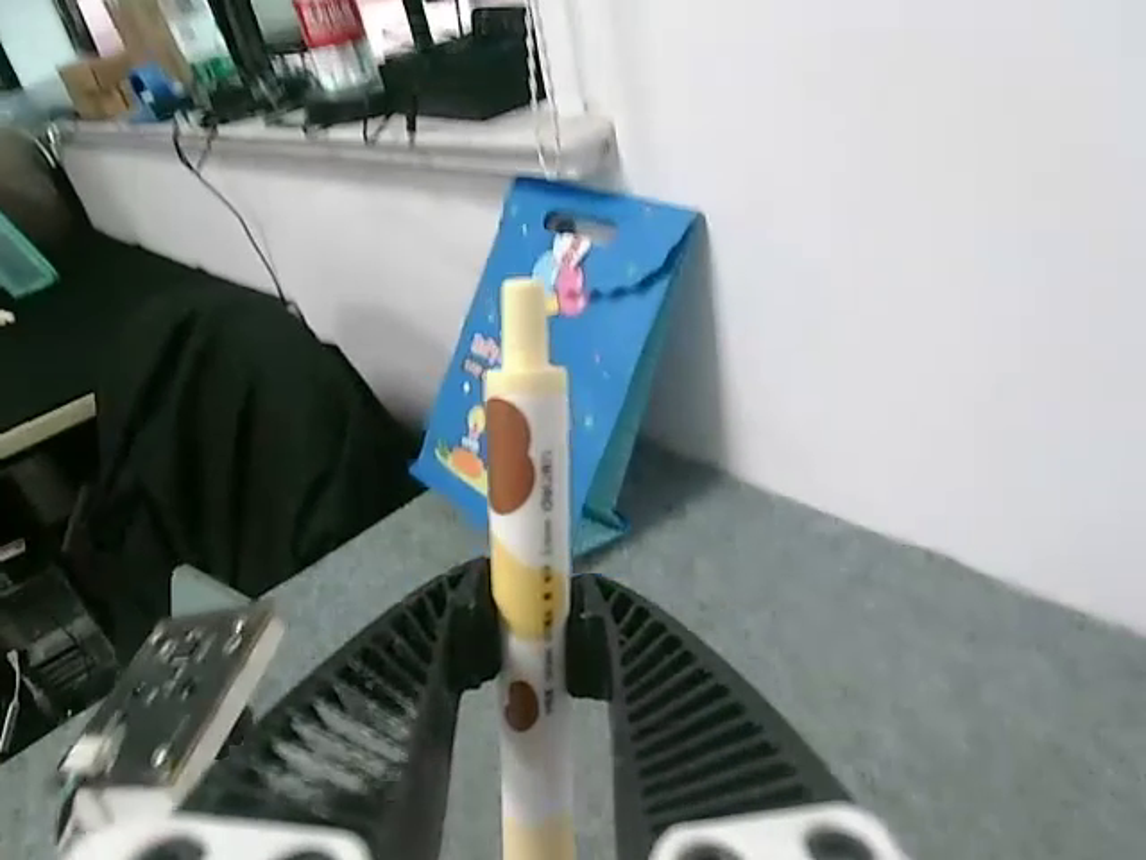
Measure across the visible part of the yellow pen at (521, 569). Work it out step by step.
Physical span ≈ 1.2 cm
Opposite edges: (491, 570), (570, 568)
Apparent span = √((570 − 491)² + (570 − 568)²) = 79 px
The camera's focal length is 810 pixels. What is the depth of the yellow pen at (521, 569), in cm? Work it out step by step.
Distance = focal length × physical span ÷ apparent span = 810 × 1.2 ÷ 79 = 12.3 cm
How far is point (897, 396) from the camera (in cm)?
48.8
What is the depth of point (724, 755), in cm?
8.7
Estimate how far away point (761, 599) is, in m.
0.518
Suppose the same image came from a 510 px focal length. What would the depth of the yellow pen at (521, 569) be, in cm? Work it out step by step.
Distance = focal length × physical span ÷ apparent span = 510 × 1.2 ÷ 79 = 7.7 cm
